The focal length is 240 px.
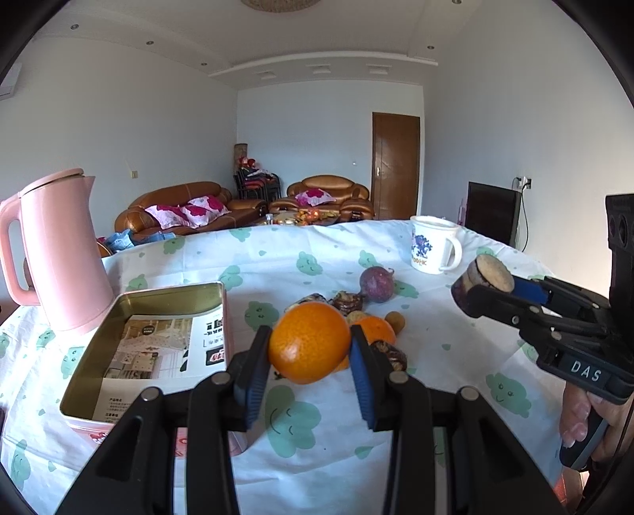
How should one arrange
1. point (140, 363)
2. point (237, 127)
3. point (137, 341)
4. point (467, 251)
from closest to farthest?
point (140, 363), point (137, 341), point (467, 251), point (237, 127)

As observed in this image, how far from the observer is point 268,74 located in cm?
314.2

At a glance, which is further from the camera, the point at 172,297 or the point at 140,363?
the point at 172,297

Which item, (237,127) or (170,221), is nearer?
(170,221)

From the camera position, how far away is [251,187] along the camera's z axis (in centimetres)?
388.8

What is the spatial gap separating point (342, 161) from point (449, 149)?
6.369 ft

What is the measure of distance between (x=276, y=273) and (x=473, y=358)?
1.062 feet

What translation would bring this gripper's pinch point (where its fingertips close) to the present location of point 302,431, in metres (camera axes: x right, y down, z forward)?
(-0.005, 0.086, 0.024)

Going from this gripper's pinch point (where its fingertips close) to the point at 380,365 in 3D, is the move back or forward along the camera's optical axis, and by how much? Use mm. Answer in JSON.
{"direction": "back", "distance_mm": 45}

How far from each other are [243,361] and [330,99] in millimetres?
4730

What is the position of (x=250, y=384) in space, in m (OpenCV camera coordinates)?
(-0.020, 0.039, 0.074)

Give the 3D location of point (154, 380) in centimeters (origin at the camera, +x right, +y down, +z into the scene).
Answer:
(-15.1, 10.7, 18.2)

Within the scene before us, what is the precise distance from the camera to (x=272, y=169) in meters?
4.244

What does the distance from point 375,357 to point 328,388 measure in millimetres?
127

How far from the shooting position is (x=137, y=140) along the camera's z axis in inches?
79.27

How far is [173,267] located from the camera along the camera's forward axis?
1.246 feet

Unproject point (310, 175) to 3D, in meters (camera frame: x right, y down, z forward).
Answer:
(0.008, -1.737, 4.176)

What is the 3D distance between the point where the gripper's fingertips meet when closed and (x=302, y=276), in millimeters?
276

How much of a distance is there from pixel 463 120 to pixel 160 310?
11.000ft

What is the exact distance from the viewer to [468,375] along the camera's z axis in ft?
0.623

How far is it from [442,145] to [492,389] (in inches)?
149.78

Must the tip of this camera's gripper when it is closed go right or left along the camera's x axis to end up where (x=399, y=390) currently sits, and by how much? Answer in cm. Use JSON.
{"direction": "right", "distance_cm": 3.0}

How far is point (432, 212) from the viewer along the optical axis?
11.548 feet

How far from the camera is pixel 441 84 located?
2392mm

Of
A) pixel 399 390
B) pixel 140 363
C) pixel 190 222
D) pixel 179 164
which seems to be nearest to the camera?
pixel 399 390

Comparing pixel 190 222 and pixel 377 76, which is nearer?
pixel 190 222

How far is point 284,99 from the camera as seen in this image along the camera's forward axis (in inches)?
145.86
